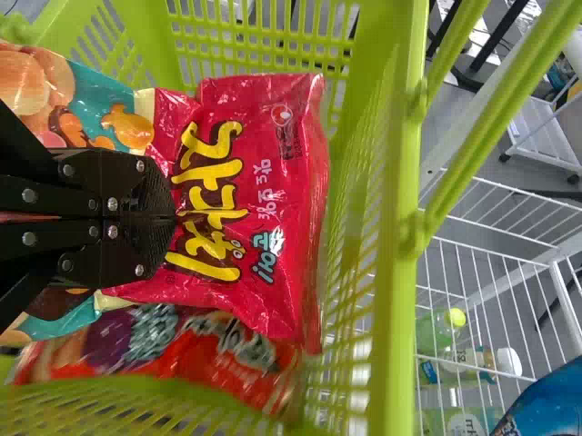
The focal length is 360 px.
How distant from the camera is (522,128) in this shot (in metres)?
1.917

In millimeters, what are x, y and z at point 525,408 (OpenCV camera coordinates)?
(186, 157, 288)

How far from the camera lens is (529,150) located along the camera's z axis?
1.828m

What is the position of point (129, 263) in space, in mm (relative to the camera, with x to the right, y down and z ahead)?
(-65, 19, 140)

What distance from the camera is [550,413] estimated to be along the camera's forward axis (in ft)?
0.870

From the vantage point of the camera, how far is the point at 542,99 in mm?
2142

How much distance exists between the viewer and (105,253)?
0.411ft

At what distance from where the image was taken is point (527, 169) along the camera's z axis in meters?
1.822

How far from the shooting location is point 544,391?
0.918 ft

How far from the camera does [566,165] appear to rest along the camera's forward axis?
5.990 feet

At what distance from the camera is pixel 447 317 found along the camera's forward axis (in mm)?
538
